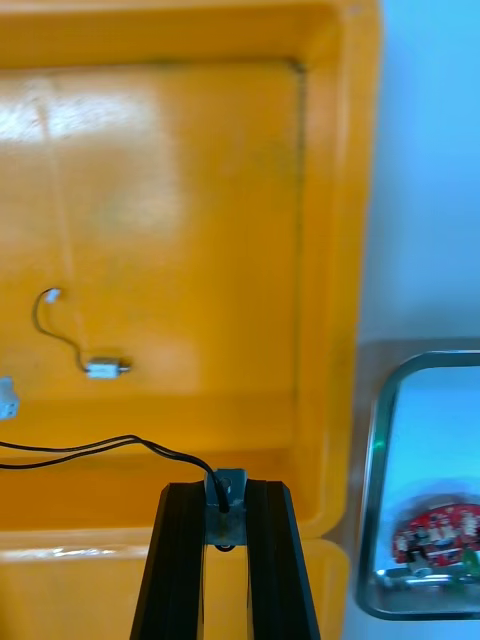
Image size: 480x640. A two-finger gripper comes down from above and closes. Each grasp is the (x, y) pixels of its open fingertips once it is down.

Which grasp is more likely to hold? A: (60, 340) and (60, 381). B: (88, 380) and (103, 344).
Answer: B

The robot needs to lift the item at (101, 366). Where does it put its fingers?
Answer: [[106, 345], [106, 385]]

